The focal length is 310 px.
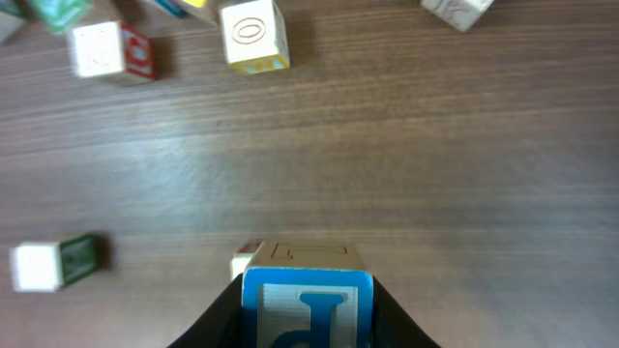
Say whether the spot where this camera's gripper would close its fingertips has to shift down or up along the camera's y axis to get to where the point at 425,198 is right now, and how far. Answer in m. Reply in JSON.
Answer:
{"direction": "up", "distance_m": 0.019}

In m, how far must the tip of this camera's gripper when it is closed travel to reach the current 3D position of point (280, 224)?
0.12

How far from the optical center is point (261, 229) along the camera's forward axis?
0.693 ft

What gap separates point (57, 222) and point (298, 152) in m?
0.19

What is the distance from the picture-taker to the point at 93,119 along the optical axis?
0.733ft

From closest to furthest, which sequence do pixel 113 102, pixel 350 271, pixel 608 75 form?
pixel 350 271 → pixel 608 75 → pixel 113 102

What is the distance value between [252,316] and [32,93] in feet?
0.85

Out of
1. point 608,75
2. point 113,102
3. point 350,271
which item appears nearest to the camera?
point 350,271

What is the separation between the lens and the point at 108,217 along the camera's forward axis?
22.7 cm

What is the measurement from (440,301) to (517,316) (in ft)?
0.15

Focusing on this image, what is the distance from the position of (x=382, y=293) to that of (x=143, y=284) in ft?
0.69

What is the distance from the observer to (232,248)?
0.705 ft

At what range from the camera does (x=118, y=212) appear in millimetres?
225

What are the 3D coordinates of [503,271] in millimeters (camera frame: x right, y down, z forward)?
(121, 60, 191)

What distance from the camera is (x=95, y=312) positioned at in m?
0.23

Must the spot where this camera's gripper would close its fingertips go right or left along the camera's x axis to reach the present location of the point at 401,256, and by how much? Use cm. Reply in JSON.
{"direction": "right", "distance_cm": 6.1}

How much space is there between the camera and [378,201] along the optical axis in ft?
0.65

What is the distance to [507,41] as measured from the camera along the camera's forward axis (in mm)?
183

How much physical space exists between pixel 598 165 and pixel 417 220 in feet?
0.35

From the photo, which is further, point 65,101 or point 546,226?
point 65,101

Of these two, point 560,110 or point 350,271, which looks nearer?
point 350,271

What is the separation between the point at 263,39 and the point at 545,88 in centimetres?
16.6

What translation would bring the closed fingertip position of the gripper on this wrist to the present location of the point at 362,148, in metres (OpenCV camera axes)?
(0.035, -0.051, 0.104)

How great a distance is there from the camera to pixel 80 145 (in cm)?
22.6

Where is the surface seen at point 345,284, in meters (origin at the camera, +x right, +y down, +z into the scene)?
(0.009, 0.027, 0.075)

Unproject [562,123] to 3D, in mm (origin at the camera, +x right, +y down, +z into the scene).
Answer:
(150, -29, 181)

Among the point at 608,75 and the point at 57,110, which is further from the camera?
the point at 57,110
